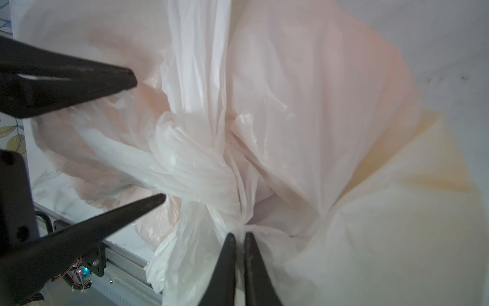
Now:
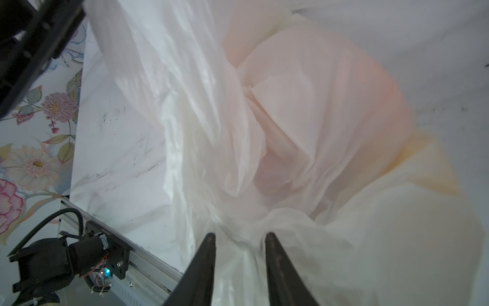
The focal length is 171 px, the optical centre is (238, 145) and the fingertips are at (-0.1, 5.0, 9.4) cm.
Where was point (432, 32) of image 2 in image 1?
out of view
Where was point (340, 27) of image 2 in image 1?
out of view
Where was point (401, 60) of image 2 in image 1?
[395, 16]
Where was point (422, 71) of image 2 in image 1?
[420, 30]
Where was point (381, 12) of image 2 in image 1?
out of view
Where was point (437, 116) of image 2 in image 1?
[434, 87]
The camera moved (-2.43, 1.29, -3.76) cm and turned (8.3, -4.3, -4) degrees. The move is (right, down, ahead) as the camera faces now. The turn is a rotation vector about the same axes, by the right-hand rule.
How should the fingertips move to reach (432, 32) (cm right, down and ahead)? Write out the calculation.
Same point in image 1: out of view, so can't triangulate
Depth ≈ 16.8 cm
Right of the camera ≈ 19.2 cm
Down from the camera ≈ -10.3 cm
From the fingertips = (right, down, depth) - fingertips = (19.2, -10.3, 16.8) - (-0.1, 5.0, 9.4) = (19.3, -15.3, 7.4) cm
Between the fingers? no
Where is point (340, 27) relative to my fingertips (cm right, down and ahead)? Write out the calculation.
Same point in image 1: out of view, so can't triangulate
Depth ≈ 20.4 cm
Right of the camera ≈ 12.3 cm
Down from the camera ≈ -13.1 cm
From the fingertips = (right, down, depth) - fingertips = (12.3, -13.1, 20.4) - (-0.1, 5.0, 9.4) = (12.4, -18.1, 11.0) cm
Between the fingers? no
